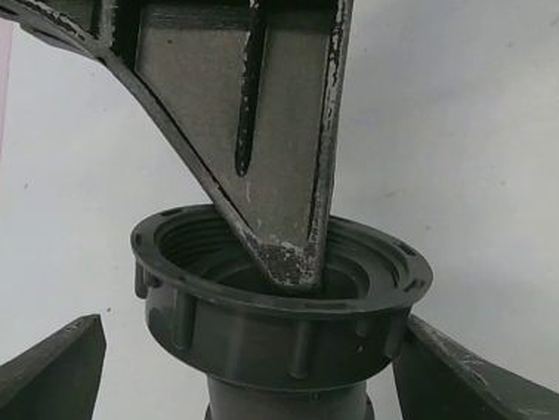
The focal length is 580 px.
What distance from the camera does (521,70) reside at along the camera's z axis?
0.874ft

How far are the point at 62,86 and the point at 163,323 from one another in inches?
18.64

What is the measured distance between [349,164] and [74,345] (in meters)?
0.214

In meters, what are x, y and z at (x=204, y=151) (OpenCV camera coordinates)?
(-0.019, -0.014, 0.143)

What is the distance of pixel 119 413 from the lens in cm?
39.6

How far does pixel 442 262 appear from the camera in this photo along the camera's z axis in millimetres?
267

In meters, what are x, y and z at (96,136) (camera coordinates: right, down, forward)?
(-0.156, -0.062, 0.487)

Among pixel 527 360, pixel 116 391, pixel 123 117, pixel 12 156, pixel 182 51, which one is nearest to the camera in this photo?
pixel 182 51

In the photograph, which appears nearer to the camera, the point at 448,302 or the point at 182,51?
the point at 182,51

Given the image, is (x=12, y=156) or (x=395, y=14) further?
(x=12, y=156)

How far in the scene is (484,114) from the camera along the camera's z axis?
27.2 centimetres

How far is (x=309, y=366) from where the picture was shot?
0.117 m

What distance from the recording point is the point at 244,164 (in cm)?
14.0

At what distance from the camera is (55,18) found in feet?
0.463

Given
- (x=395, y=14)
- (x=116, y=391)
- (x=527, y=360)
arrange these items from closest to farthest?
(x=527, y=360) → (x=395, y=14) → (x=116, y=391)

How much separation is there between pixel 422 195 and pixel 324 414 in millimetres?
171

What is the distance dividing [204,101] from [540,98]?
17.6cm

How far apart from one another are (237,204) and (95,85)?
407 millimetres

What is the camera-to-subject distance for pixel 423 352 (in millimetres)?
116

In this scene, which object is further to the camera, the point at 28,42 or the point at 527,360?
the point at 28,42

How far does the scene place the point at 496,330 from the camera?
246 mm

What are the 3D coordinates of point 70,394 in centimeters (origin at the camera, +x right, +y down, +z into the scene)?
(-4.4, 3.8, 11.6)

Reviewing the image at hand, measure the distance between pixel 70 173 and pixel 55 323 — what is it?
13.2 cm
